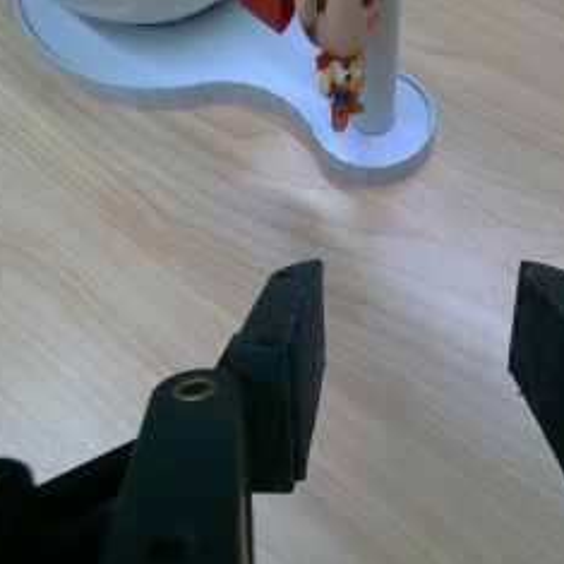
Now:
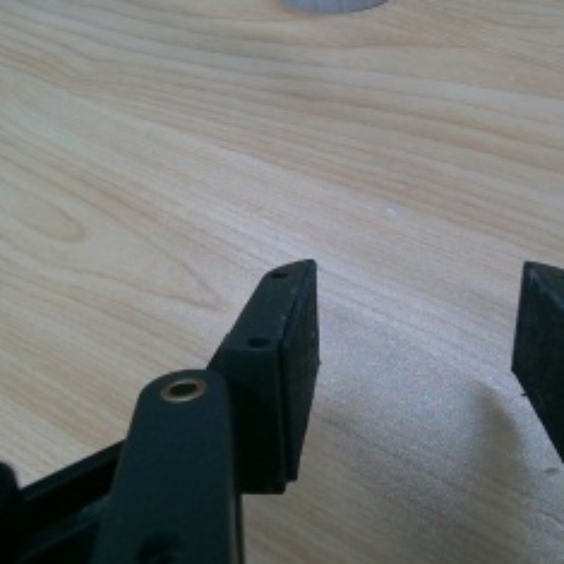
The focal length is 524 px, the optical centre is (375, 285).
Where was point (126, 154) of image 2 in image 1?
[190, 333]
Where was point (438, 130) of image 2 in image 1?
[424, 344]
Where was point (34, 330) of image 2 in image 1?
hidden
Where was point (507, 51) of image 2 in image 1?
[498, 258]
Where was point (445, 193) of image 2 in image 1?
[416, 410]
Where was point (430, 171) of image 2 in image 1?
[410, 386]
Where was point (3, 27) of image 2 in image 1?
[90, 161]
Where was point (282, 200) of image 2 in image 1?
hidden
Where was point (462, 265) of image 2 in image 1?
[415, 479]
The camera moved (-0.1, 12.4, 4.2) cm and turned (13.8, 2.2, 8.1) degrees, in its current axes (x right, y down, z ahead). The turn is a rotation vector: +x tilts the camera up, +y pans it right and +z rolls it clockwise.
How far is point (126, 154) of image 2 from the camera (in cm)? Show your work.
Match in image 1: (190, 333)
Lens distortion: small
Without the rotation = (190, 333) rotated by (-13.8, -2.2, -8.1) degrees = (174, 497)
Disparity in y = 497 - 154 = 343 px
Pixels from centre = 497 - 285 = 212 px
Depth = (focal length · move down - pixels from centre · move ahead) / disparity = (524 · 12.4 - 212 · 4.2) / 343 = (6497.6 - 890.4) / 343 = 5607.2 / 343 = 16.3 cm
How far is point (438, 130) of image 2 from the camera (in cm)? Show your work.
Match in image 1: (424, 344)
Lens distortion: small
Without the rotation = (424, 344) rotated by (-13.8, -2.2, -8.1) degrees = (423, 470)
Disparity in y = 470 - 130 = 340 px
Pixels from centre = 470 - 285 = 185 px
Depth = (focal length · move down - pixels from centre · move ahead) / disparity = (524 · 12.4 - 185 · 4.2) / 340 = (6497.6 - 777) / 340 = 5720.6 / 340 = 16.8 cm
